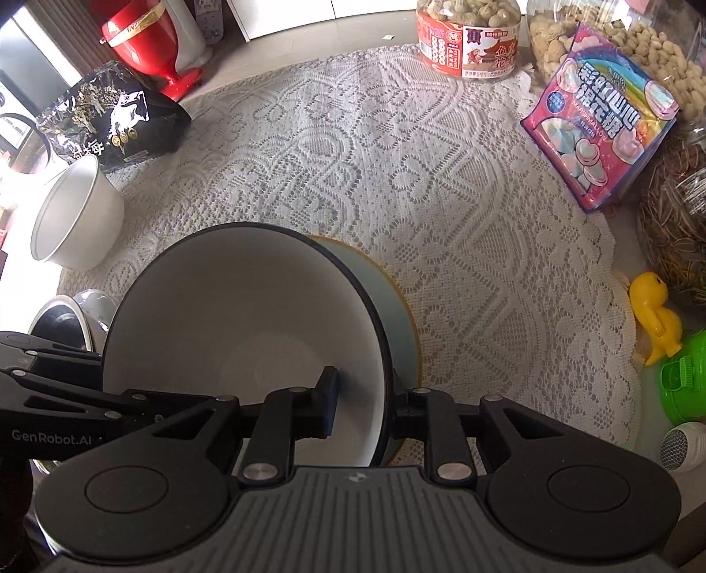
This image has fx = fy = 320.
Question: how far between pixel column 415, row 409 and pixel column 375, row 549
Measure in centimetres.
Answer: I'd say 5.7 cm.

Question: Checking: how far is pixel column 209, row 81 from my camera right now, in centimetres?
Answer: That's 110.6 cm.

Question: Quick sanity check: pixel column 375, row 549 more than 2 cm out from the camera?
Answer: yep

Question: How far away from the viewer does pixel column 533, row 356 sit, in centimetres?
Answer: It's roughly 20.6 cm from the lens.

